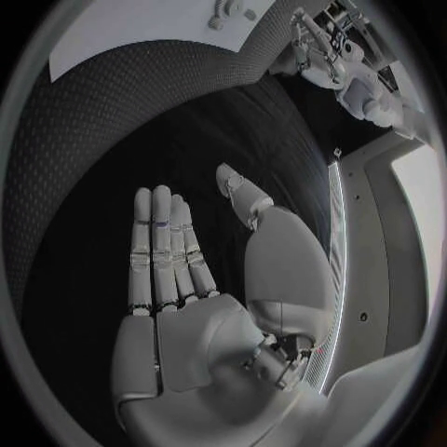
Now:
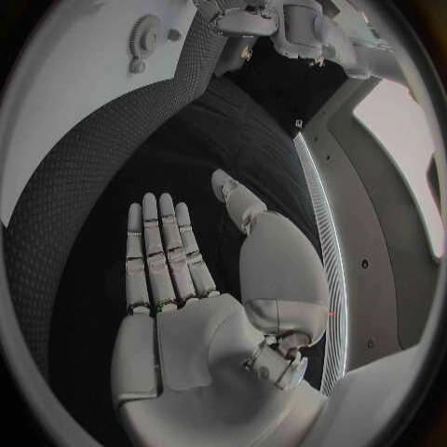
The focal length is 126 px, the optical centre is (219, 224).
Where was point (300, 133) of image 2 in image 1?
[336, 162]
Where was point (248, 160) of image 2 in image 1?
[281, 165]
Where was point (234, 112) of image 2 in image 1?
[278, 115]
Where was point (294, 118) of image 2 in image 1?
[334, 146]
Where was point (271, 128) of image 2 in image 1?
[309, 145]
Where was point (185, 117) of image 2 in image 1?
[231, 100]
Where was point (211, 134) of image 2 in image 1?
[253, 126]
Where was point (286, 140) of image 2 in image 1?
[321, 163]
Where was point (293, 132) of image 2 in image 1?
[330, 159]
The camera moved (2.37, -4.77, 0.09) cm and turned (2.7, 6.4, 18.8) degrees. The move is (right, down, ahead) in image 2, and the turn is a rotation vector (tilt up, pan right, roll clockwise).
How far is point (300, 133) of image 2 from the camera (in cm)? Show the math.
In image 1: (336, 162)
Lens distortion: too large to triangulate
Estimated depth ≈ 231.5 cm
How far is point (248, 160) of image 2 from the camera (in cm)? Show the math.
In image 1: (281, 165)
Lens distortion: too large to triangulate
Estimated depth ≈ 106.1 cm
